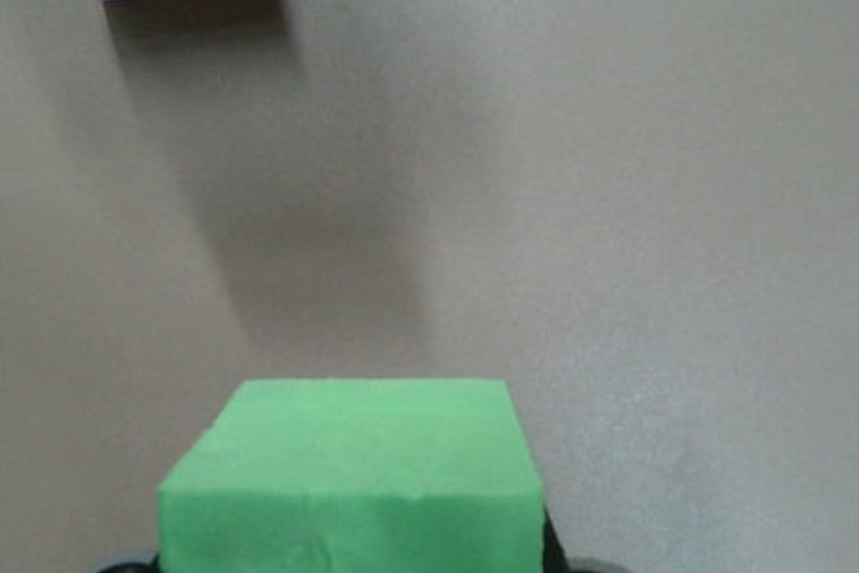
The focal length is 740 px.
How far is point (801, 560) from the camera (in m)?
0.265
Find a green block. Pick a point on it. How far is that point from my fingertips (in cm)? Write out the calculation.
Where the fingertips would meet: at (374, 540), depth ≈ 16.4 cm
Green block: at (349, 528), depth ≈ 10.6 cm
Ahead = object depth - fingertip depth = 10.6 - 16.4 = -5.8 cm
Right of the fingertips ≈ 0.0 cm
Down from the fingertips ≈ -2.4 cm
Straight-line distance = sqrt(ahead^2 + right^2 + down^2) = sqrt((-5.8)^2 + 0.0^2 + (-2.4)^2) = 6.3 cm
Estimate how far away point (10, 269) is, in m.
0.261
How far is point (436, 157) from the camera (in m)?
0.245
